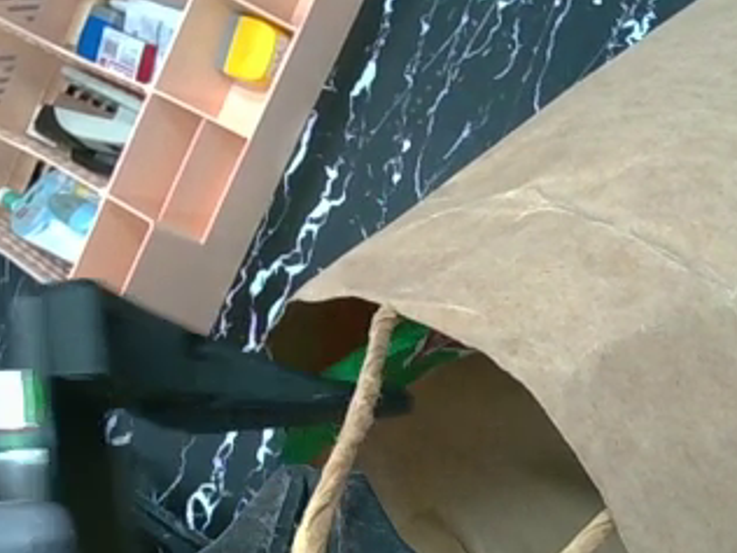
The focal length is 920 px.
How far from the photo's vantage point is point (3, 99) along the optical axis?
0.838m

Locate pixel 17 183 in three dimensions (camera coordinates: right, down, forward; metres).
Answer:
(-0.327, -0.086, 0.864)

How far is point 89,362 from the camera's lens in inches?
7.78

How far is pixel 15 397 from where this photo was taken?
0.641ft

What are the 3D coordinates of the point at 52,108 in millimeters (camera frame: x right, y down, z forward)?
(-274, -144, 810)

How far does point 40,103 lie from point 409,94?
0.401 m

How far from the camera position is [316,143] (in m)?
0.672

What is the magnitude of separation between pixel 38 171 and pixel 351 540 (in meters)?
0.837

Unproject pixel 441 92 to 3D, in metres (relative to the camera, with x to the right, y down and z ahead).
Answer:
(0.048, -0.119, 0.616)

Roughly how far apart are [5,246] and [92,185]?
0.120 meters

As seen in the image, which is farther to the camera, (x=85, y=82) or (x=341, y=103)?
(x=85, y=82)

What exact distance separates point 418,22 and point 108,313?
19.05 inches

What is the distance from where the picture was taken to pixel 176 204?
25.68 inches

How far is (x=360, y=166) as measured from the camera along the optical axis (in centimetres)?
64.2

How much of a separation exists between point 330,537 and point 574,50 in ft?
1.660

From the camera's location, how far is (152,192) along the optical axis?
0.661m

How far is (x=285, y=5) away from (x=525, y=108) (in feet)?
0.707

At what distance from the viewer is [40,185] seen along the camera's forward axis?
83.8 centimetres

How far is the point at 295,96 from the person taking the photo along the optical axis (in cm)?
66.7
